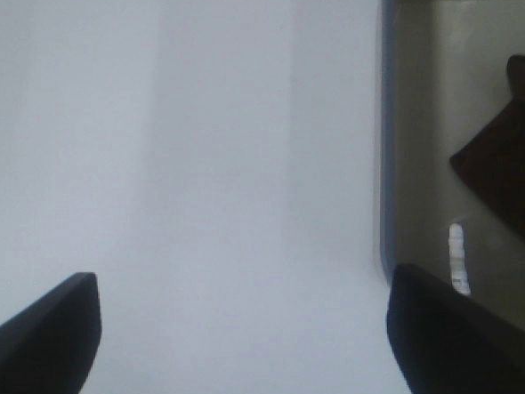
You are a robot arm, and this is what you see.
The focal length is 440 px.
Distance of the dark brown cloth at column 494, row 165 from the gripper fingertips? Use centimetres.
41.0 centimetres.

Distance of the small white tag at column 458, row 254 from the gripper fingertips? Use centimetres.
37.6 centimetres.

